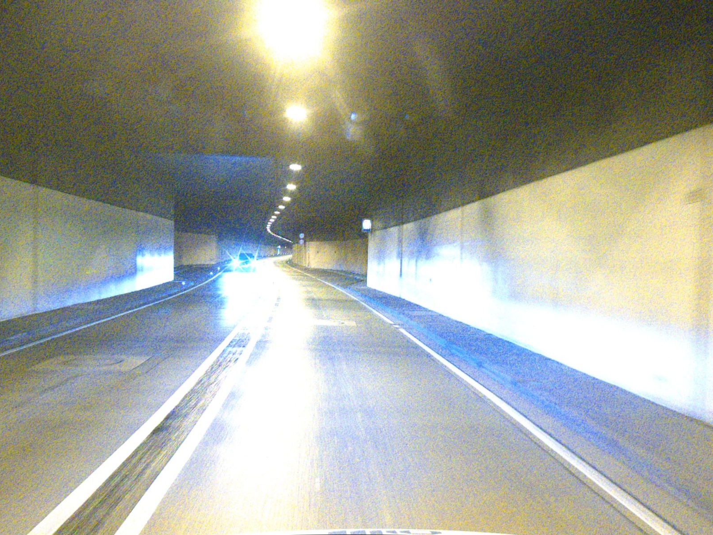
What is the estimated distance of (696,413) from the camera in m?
6.73

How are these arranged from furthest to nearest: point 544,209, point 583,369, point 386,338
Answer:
point 386,338 → point 544,209 → point 583,369

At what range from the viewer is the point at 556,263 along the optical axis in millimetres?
10712

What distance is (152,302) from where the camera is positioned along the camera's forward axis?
2158 centimetres

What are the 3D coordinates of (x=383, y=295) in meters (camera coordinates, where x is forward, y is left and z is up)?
(26.06, -0.97, -0.98)

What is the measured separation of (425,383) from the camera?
8.98 metres

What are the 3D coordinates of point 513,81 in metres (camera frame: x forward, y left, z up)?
(13.13, -2.85, 3.23)

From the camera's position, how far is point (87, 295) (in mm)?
19628

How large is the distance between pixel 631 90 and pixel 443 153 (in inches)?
437

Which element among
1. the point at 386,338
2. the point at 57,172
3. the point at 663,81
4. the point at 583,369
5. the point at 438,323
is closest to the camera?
the point at 663,81

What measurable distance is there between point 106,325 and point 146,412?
8.49 meters

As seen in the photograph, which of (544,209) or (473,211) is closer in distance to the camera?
(544,209)

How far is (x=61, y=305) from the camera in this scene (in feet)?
57.4

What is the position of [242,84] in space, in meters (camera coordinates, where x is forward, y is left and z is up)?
(14.97, 2.37, 3.64)

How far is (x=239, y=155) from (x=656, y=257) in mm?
20358

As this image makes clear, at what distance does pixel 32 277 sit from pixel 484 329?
9.69 m

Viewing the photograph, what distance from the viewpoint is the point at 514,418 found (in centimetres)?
704

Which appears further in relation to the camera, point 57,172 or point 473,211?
point 57,172

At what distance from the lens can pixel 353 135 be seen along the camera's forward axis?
21.1 metres

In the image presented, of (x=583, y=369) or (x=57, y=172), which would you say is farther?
(x=57, y=172)

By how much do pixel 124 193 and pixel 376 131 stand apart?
848 centimetres

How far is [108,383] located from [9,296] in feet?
23.5

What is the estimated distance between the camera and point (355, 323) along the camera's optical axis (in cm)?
1665
